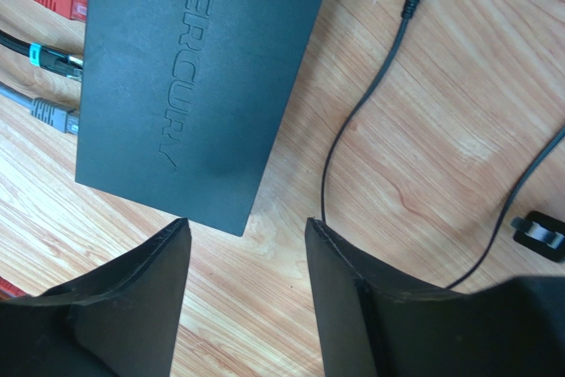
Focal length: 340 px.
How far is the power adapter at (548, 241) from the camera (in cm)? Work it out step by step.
Physical size ≈ 2.0 cm
Edge pixels: (542, 256), (558, 220)
Size in the image = √((558 - 542)² + (256 - 220)²) = 39 px
Distance = focal length × physical size / size in the image = 340 × 2.0 / 39 = 17.4 cm
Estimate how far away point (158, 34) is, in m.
0.151
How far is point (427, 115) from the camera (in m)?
0.173
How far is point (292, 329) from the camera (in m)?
0.245
